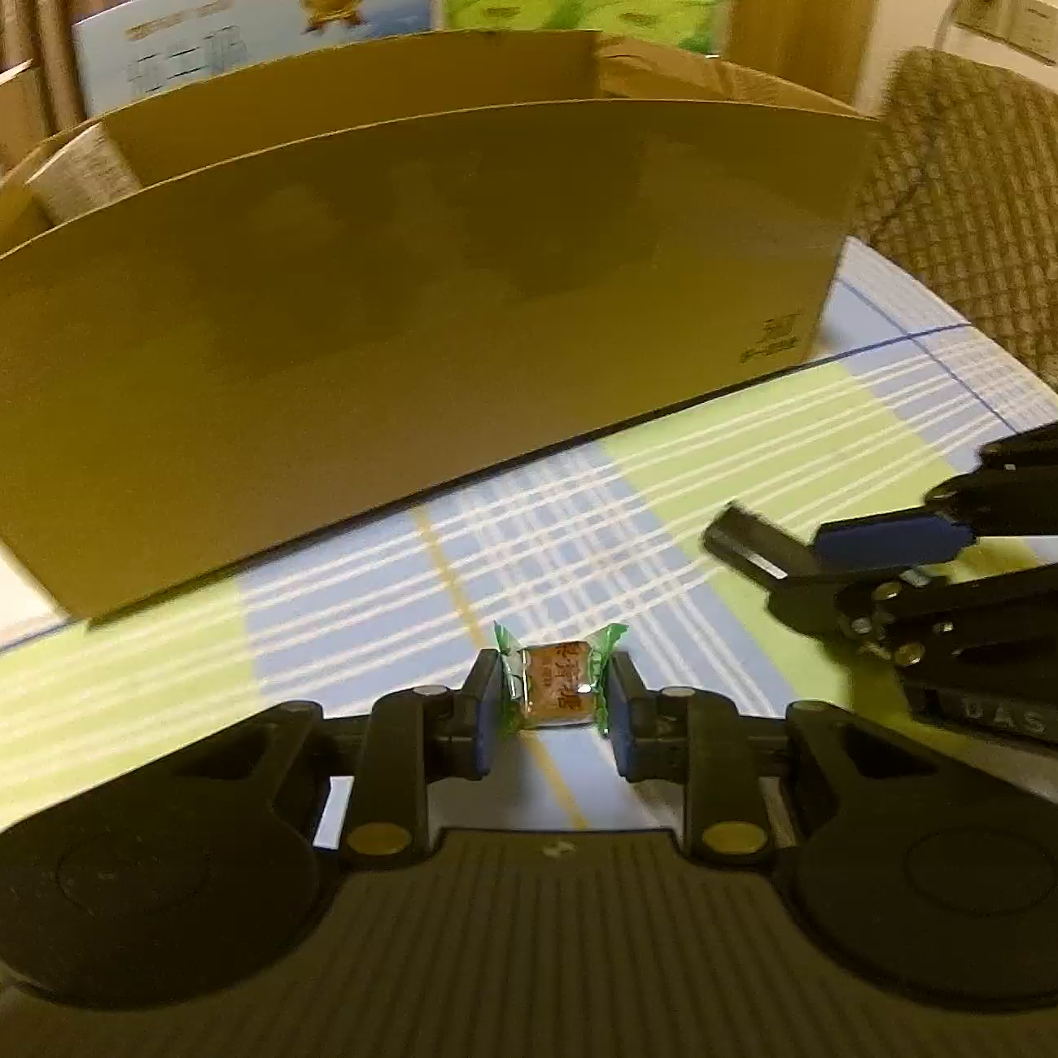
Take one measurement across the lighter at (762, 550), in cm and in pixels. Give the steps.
True size ≈ 2.0 cm
Edges: (746, 576), (779, 526)
Apparent size = √((779 - 746)² + (576 - 526)²) = 60 px
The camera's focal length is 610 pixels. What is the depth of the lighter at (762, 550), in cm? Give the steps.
Depth = focal length × true size / apparent size = 610 × 2.0 / 60 = 20.3 cm
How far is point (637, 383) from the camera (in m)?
0.221
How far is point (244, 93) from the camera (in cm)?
22.1
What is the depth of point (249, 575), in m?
0.187
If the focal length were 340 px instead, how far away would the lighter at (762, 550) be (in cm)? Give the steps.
Depth = focal length × true size / apparent size = 340 × 2.0 / 60 = 11.3 cm
